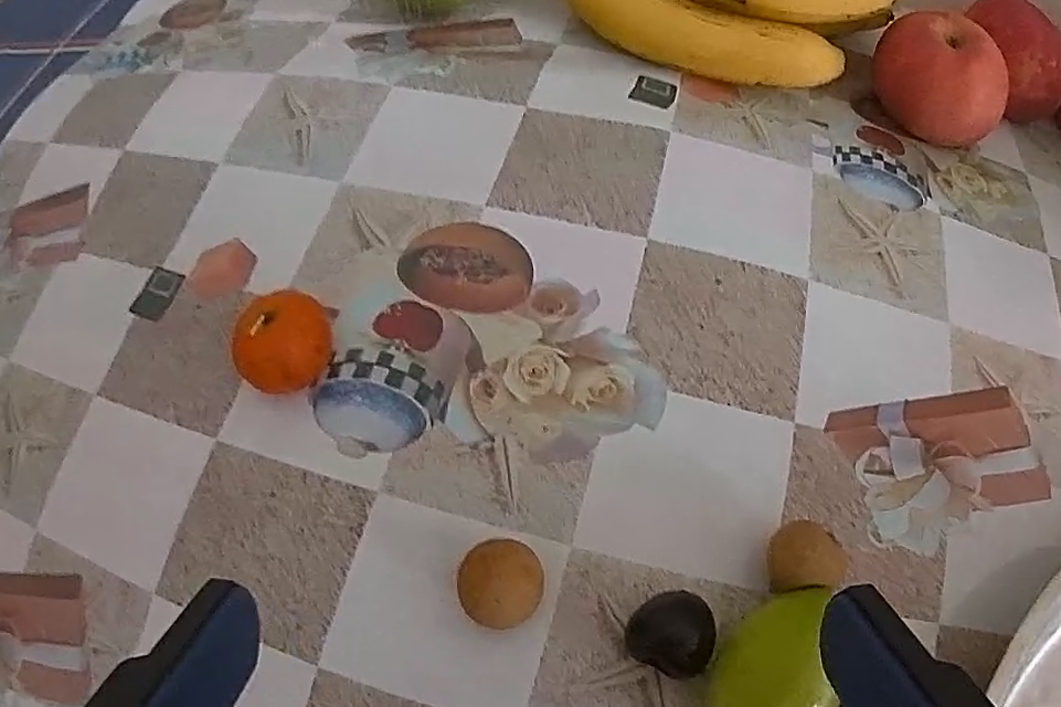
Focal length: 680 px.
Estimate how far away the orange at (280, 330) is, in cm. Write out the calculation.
Physical size ~ 3.6 cm
Opposite edges: (280, 289), (280, 396)
Apparent size = 396 - 289 = 107 px
Distance from the camera = focal length * physical size / apparent size = 680 * 3.6 / 107 = 22.9 cm
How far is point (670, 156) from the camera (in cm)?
27.9
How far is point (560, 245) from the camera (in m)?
0.26
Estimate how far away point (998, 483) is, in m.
0.22
